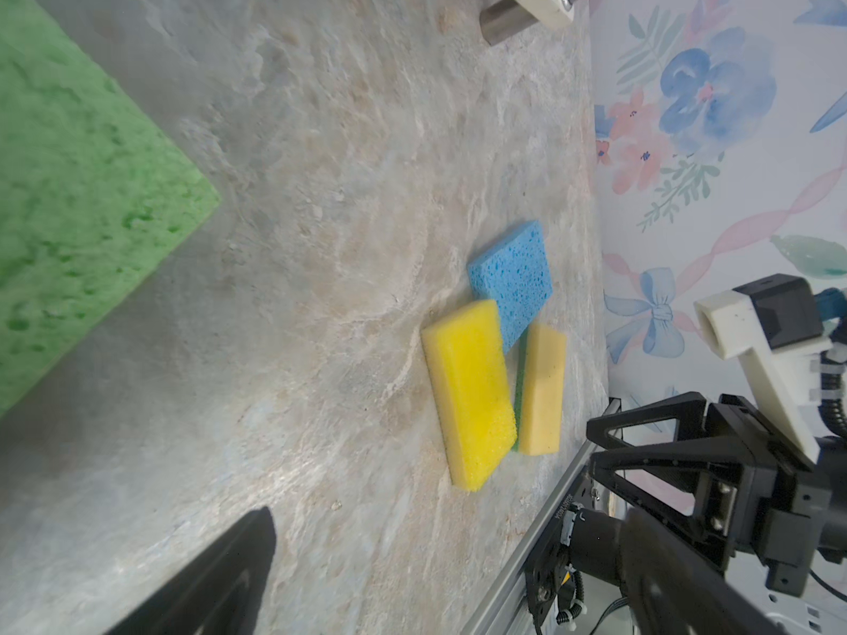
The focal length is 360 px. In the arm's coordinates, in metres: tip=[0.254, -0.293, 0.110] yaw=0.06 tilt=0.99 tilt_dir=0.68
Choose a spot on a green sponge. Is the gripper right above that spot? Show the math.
Green sponge: pixel (40, 204)
Spot straight below the gripper: (262, 455)
Gap right in the picture ≈ -0.068 m
Gap up in the picture ≈ 0.080 m
Picture right, in the arm's axes = (cos(yaw), sin(yaw)) = (cos(0.06), sin(0.06)) = (0.998, 0.060)
Picture up, in the arm's axes = (-sin(yaw), cos(yaw)) = (-0.060, 0.998)
Move = gap right × picture right + gap up × picture up = -0.068 × (0.998, 0.060) + 0.080 × (-0.060, 0.998) = (-0.073, 0.076) m
Goal = tip + move = (0.254, -0.293) + (-0.073, 0.076) = (0.181, -0.217) m
Length of the move = √((-0.073)² + 0.076²) = 0.105 m
Lined up (within 0.02 m)? 0.105 ≥ 0.02, so no
